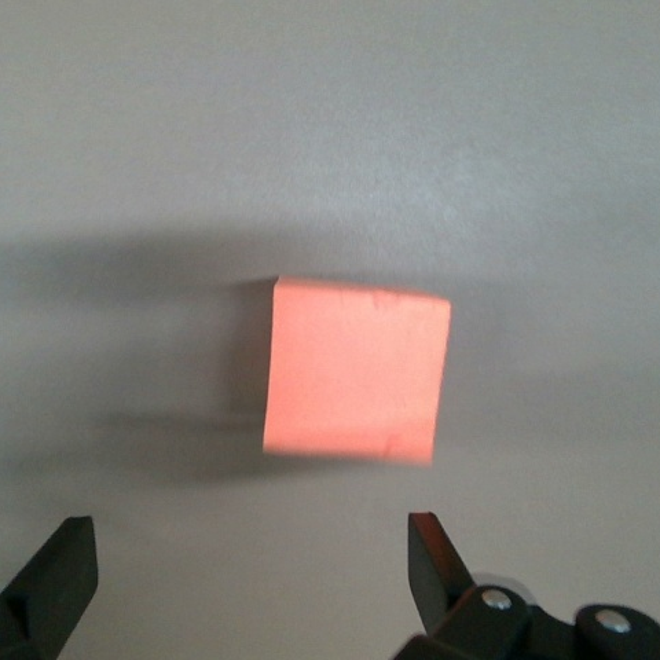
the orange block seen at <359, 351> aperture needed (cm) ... 6.4
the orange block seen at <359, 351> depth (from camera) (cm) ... 19.9
